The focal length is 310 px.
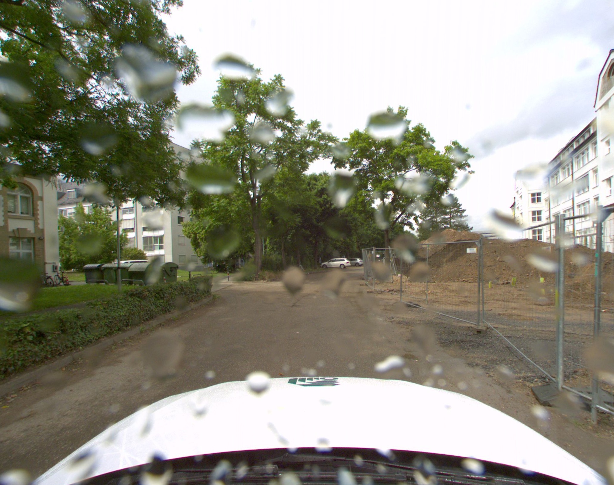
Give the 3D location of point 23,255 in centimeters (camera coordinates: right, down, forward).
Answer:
(-1863, 91, 2029)

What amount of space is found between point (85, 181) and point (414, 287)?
511 inches

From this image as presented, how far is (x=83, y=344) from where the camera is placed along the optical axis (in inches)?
194

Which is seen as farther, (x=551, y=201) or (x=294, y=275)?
(x=551, y=201)

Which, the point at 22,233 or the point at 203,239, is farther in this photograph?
the point at 203,239

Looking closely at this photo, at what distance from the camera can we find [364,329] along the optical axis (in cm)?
660

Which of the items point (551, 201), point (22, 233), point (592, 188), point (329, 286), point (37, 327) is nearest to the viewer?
point (37, 327)

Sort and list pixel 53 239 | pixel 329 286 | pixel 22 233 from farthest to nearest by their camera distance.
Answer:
1. pixel 53 239
2. pixel 22 233
3. pixel 329 286

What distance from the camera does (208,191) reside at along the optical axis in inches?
407

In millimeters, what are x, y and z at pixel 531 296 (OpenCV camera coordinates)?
(7888, 1877, 10589)

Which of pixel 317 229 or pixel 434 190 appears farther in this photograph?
pixel 317 229

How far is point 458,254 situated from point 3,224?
91.7ft

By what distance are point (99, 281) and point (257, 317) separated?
16055mm

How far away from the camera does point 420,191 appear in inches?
728

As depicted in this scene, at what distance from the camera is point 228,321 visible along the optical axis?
770 cm

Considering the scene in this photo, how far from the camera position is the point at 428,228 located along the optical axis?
77.9 metres

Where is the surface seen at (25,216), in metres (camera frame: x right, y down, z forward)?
(-18.17, -1.63, 20.13)

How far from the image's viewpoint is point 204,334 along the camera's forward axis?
635cm

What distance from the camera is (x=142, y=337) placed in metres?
6.04

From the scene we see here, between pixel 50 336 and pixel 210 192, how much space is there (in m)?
7.15

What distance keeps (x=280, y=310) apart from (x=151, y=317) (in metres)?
3.58

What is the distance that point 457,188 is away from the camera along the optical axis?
17762mm

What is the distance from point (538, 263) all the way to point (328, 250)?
36227 millimetres
